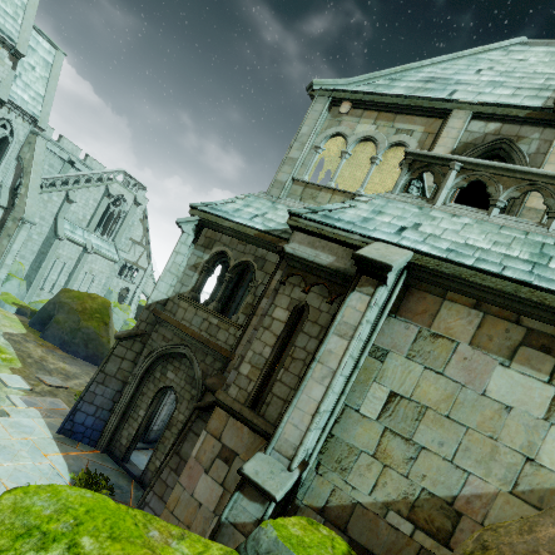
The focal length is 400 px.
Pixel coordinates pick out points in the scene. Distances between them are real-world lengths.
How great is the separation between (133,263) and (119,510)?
45.5 meters

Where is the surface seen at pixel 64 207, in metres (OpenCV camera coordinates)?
(-18.28, -5.93, 32.99)

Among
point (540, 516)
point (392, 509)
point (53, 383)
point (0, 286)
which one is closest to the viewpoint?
point (540, 516)

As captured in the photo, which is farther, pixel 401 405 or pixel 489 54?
pixel 489 54

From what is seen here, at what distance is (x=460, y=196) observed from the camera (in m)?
24.1

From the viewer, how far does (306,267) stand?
8743 millimetres

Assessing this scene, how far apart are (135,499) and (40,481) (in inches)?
105

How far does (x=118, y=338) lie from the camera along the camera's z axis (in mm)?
12175

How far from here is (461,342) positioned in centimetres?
718

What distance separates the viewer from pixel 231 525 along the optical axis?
21.1ft

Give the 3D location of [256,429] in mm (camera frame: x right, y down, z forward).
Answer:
(-453, 3098, 7919)

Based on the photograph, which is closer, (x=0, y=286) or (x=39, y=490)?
(x=39, y=490)

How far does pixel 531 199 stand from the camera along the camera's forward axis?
1058 cm

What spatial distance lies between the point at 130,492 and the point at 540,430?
998 centimetres

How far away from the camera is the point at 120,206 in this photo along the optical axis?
3825 cm

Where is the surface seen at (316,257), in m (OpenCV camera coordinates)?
(0.76, -0.38, 8.52)

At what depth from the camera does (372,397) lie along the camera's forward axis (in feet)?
24.3

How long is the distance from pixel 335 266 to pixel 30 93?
30.7 metres

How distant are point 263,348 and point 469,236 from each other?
4515 millimetres

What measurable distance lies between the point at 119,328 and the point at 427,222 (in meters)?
36.9

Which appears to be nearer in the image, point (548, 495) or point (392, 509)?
point (548, 495)

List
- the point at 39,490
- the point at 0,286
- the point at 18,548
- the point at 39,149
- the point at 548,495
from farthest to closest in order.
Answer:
1. the point at 39,149
2. the point at 0,286
3. the point at 548,495
4. the point at 39,490
5. the point at 18,548

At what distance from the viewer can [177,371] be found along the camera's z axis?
12105 mm
